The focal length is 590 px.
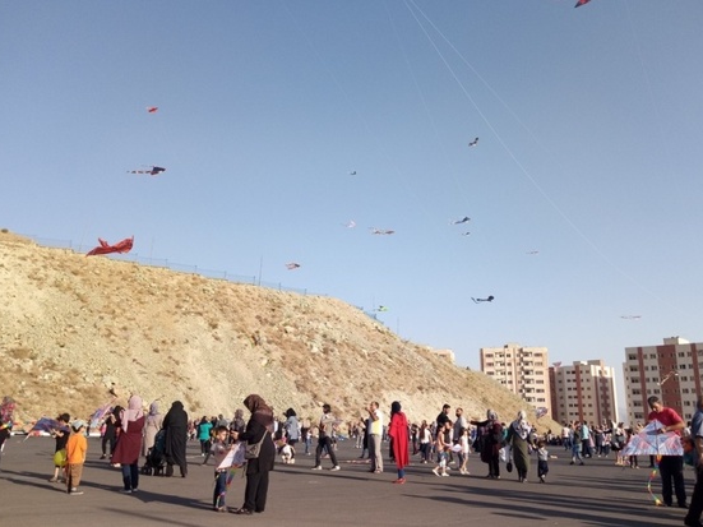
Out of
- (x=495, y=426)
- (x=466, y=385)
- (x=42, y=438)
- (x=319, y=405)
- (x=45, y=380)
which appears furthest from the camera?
(x=466, y=385)

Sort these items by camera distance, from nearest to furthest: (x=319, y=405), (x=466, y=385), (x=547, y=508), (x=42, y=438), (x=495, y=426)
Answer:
(x=547, y=508) < (x=495, y=426) < (x=42, y=438) < (x=319, y=405) < (x=466, y=385)

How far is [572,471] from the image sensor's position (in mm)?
19196

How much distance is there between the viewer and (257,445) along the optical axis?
899 cm

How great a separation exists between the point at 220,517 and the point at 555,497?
686 centimetres

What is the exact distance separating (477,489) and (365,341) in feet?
187

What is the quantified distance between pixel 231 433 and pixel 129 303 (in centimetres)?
4876

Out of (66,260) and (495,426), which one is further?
(66,260)

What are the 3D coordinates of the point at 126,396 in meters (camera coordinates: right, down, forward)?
(-16.28, 9.64, 43.16)

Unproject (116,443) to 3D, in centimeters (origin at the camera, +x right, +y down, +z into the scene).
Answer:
(-436, 335, 1106)

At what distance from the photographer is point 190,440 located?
122ft

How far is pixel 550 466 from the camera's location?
21926 mm

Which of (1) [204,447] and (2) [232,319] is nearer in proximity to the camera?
(1) [204,447]

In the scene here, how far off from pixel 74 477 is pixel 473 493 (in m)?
7.77

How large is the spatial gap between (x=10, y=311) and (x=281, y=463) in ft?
120

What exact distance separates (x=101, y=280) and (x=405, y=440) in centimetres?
4965

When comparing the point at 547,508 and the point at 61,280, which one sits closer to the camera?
the point at 547,508

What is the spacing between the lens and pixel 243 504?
9529mm

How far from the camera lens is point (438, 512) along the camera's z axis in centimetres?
936

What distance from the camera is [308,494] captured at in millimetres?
11620

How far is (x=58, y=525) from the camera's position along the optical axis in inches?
304

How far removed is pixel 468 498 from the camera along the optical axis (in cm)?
1127

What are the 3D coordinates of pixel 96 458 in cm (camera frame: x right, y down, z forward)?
(-872, 668, 2036)
